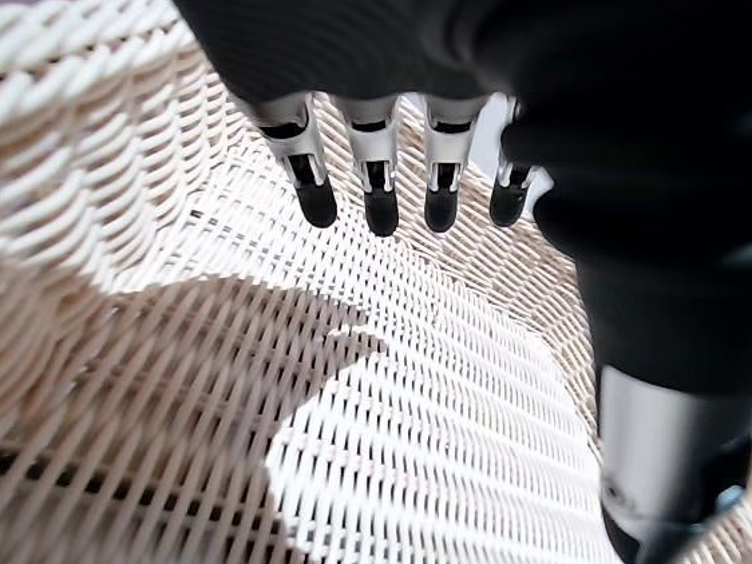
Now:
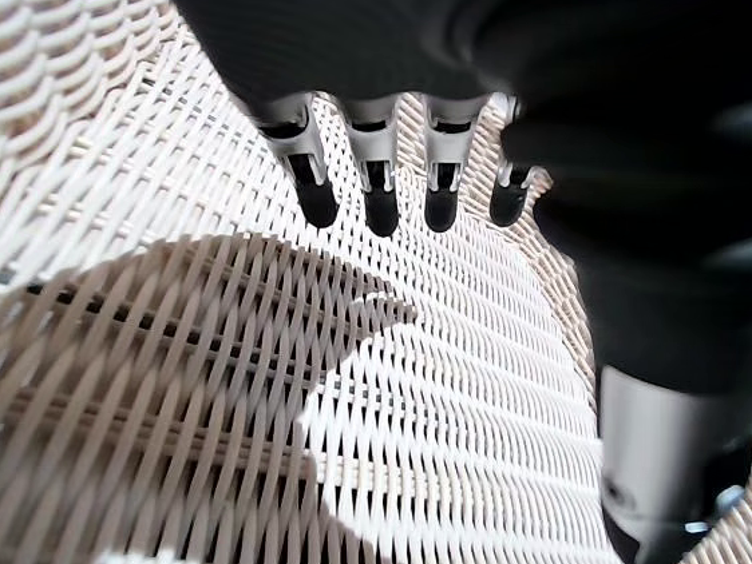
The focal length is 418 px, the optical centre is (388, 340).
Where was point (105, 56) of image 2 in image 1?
[155, 203]
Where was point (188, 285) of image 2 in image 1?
[217, 441]
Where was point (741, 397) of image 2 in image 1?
on the gripper
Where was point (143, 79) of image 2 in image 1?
[189, 211]
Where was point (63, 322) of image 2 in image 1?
[91, 510]
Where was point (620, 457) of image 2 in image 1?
on the gripper
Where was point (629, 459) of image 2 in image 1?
on the gripper
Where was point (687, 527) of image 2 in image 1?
on the gripper
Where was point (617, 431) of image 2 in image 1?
on the gripper
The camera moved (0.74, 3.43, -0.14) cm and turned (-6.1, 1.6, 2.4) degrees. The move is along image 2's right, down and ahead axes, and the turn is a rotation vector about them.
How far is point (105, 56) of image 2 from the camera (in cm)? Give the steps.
In image 1: (155, 203)
Lens distortion: small
With the camera's turn undone = (155, 203) rotated by (6.1, -1.6, -2.4) degrees = (123, 160)
Disparity in y = 160 - 56 = 104 px
Pixels from centre = 160 - 340 = -180 px
Depth = (focal length * move down - pixels from centre * move ahead) / disparity = (418 * 3.43 - (-180) * (-0.14)) / 104 = (1433.74 - 25.2) / 104 = 1408.54 / 104 = 13.5 cm
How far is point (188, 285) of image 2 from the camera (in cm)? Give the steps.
In image 1: (217, 441)
Lens distortion: small
With the camera's turn undone = (217, 441) rotated by (6.1, -1.6, -2.4) degrees = (210, 403)
Disparity in y = 403 - 285 = 118 px
Pixels from centre = 403 - 340 = 63 px
Depth = (focal length * move down - pixels from centre * move ahead) / disparity = (418 * 3.43 - 63 * (-0.14)) / 118 = (1433.74 - (-8.82)) / 118 = 1442.56 / 118 = 12.2 cm
